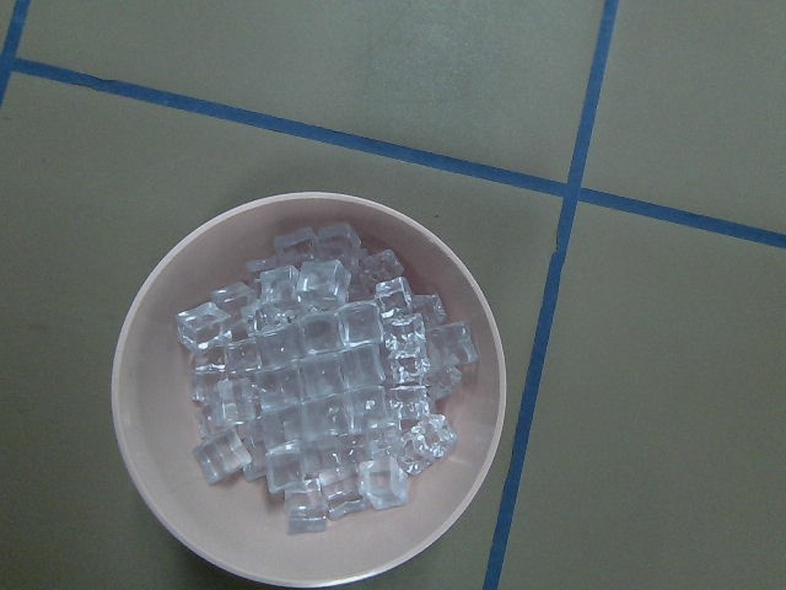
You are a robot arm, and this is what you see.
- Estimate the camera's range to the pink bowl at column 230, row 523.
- I'd say 320 mm.
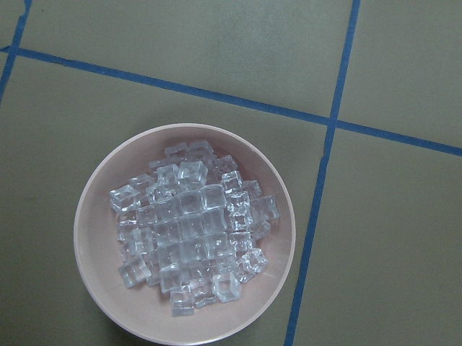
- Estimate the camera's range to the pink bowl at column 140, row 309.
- I'd say 331 mm.
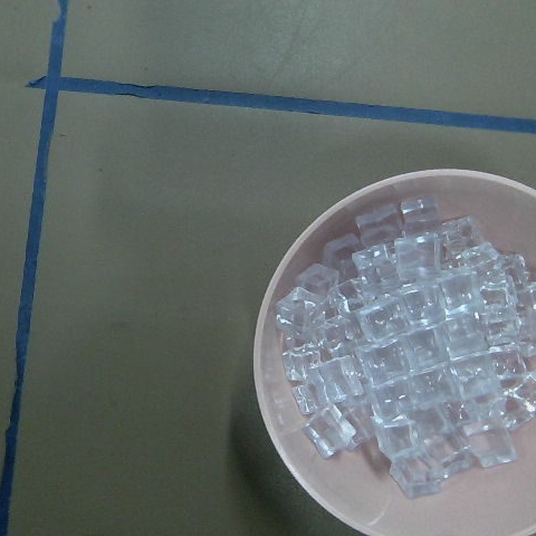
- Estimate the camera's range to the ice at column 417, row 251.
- I'd say 304 mm.
